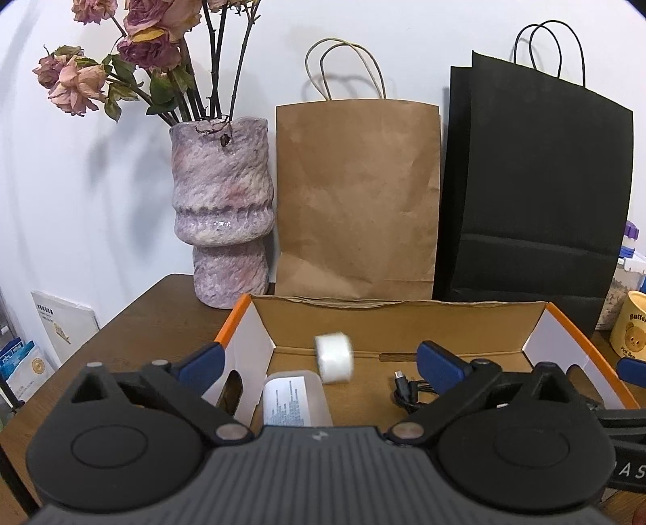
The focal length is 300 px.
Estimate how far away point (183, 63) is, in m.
0.229
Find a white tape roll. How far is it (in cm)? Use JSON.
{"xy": [334, 357], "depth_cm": 25.5}
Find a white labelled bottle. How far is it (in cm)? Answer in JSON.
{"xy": [292, 399], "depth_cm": 17.2}
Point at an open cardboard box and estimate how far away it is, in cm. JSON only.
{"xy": [238, 323], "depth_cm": 24.8}
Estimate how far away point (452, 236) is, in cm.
31.8
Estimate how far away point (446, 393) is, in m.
0.075
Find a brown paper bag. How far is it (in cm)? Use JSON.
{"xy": [355, 194], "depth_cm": 34.4}
